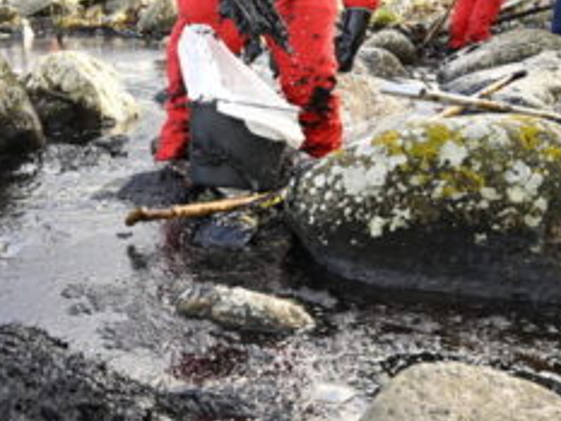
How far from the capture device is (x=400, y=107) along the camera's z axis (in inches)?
339

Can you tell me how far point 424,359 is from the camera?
3221 mm

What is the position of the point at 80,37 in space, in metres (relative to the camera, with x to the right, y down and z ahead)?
(-6.89, -5.93, 24.03)

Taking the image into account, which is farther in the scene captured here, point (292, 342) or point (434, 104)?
point (434, 104)

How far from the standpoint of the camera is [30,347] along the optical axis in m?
2.69

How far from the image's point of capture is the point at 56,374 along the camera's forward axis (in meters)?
2.55

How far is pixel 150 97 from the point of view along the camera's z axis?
34.9 feet

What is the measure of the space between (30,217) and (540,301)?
3.19 meters

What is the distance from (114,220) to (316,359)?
2.30 metres

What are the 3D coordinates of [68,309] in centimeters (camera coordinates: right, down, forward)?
(-106, 49, 346)

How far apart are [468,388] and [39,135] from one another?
552 cm

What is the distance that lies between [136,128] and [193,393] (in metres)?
5.95

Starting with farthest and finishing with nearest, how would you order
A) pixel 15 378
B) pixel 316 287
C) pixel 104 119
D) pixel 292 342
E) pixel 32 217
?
pixel 104 119, pixel 32 217, pixel 316 287, pixel 292 342, pixel 15 378

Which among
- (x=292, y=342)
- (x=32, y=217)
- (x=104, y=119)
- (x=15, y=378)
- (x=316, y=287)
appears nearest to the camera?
(x=15, y=378)

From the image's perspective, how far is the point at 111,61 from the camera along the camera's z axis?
16.4m

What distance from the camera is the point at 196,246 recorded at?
14.6 feet

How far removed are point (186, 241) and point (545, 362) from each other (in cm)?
211

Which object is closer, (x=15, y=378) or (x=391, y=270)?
(x=15, y=378)

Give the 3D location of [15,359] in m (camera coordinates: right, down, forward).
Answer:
(-1.01, 0.57, 2.59)

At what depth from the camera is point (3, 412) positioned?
2306 millimetres

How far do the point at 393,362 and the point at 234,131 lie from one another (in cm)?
227

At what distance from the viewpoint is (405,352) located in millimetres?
3271

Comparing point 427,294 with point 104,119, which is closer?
point 427,294
